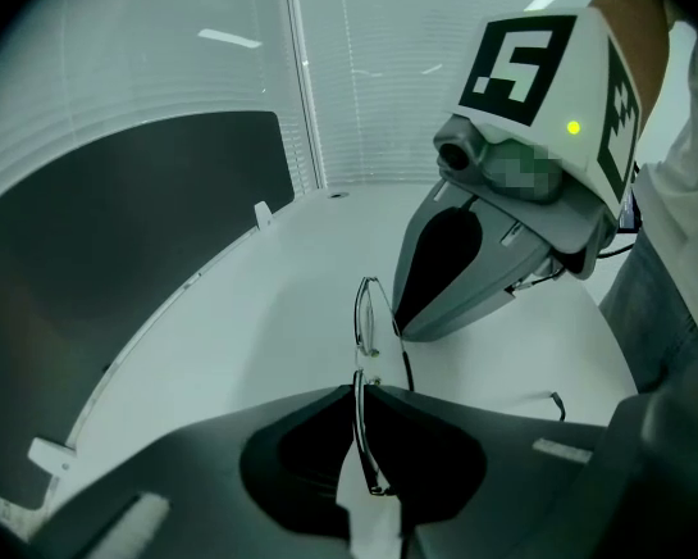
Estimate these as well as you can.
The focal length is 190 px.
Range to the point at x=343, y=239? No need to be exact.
approximately 13 in

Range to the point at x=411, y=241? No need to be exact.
approximately 5 in

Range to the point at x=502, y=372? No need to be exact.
approximately 5 in

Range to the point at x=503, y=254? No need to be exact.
approximately 3 in

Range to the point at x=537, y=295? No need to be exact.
approximately 7 in

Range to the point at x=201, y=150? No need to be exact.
approximately 10 in

